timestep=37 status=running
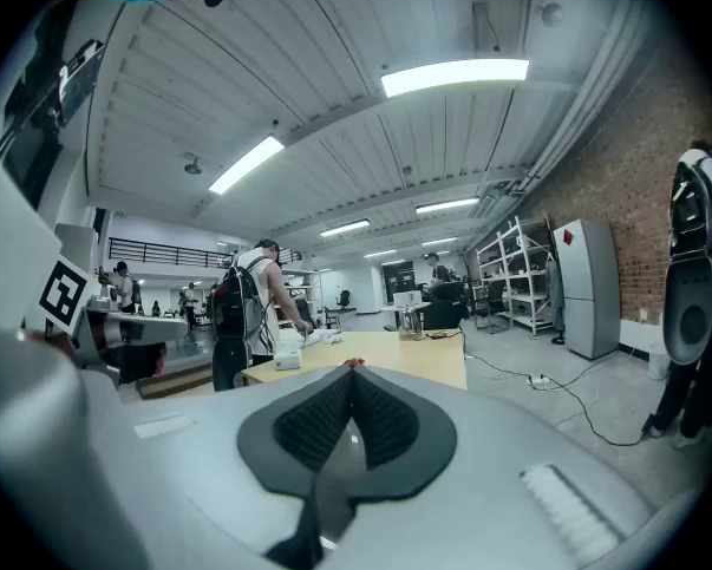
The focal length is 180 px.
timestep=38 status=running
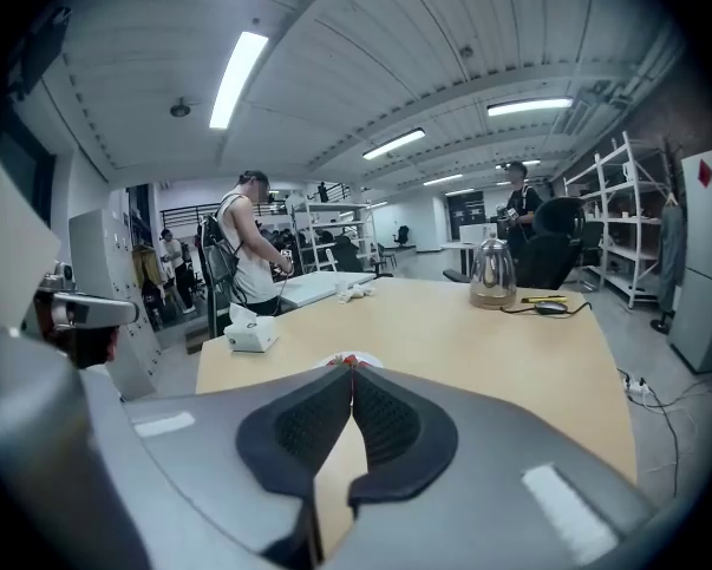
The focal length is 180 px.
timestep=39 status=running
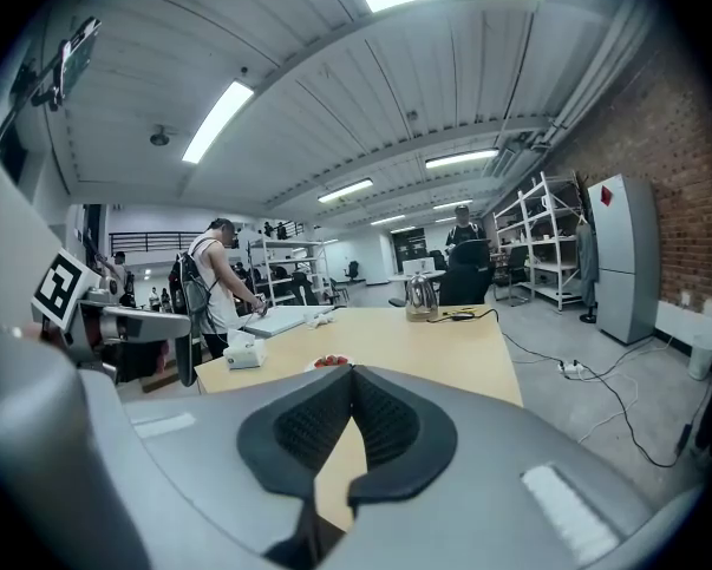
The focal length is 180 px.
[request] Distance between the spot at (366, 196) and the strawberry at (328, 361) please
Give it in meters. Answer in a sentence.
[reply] distance from the spot at (366, 196) to the strawberry at (328, 361) is roughly 4.57 m
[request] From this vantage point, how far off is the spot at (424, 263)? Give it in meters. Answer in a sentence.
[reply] The distance between the lens and the spot at (424, 263) is 2.65 m.
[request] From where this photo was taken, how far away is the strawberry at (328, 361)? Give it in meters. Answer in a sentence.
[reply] From where the picture was taken, the strawberry at (328, 361) is about 0.51 m away.
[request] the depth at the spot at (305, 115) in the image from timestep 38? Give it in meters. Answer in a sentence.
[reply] The spot at (305, 115) in the image from timestep 38 is at a depth of 1.77 m.
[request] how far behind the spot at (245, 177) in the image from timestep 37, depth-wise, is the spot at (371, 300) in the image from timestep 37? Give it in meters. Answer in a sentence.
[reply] From the camera, the spot at (371, 300) in the image from timestep 37 is more distant than the spot at (245, 177) in the image from timestep 37 by 3.03 m.
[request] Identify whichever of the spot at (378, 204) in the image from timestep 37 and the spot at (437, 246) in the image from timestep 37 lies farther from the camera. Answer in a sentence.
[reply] Seen from the camera, of the spot at (378, 204) in the image from timestep 37 and the spot at (437, 246) in the image from timestep 37 the further one is the spot at (437, 246) in the image from timestep 37.
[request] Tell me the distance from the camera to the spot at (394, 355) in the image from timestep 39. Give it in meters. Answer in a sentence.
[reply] The range from the camera to the spot at (394, 355) in the image from timestep 39 is 0.54 m.
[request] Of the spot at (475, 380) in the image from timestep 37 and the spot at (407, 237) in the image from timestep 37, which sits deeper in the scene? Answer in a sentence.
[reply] Of the spot at (475, 380) in the image from timestep 37 and the spot at (407, 237) in the image from timestep 37, the one with the larger depth is the spot at (407, 237) in the image from timestep 37.
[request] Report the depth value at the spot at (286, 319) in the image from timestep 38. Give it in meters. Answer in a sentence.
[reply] Looking through the camera, the spot at (286, 319) in the image from timestep 38 is about 0.68 m away.
